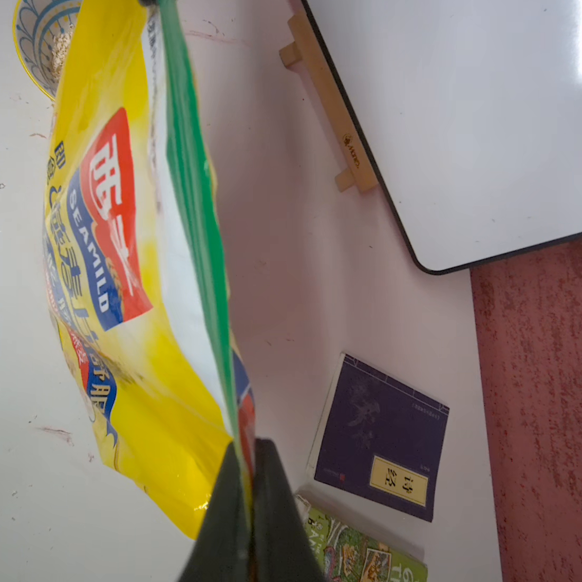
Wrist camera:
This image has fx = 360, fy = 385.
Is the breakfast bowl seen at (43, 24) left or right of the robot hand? left
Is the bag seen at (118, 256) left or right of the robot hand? left
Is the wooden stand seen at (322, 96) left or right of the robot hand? right
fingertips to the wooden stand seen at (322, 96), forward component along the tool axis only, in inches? 14.2 inches
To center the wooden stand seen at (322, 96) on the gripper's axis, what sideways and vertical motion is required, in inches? right by 3.1 inches, up by 2.4 inches
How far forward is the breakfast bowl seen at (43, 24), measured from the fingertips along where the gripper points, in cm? 28.0 centimeters
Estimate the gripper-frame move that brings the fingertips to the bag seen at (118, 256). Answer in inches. left by 1.8 inches, up by 1.3 inches, forward by 2.0 inches
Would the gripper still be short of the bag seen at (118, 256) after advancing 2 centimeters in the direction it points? yes
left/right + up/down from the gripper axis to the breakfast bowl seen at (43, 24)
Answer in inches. left by 6.8 inches, up by 4.6 inches
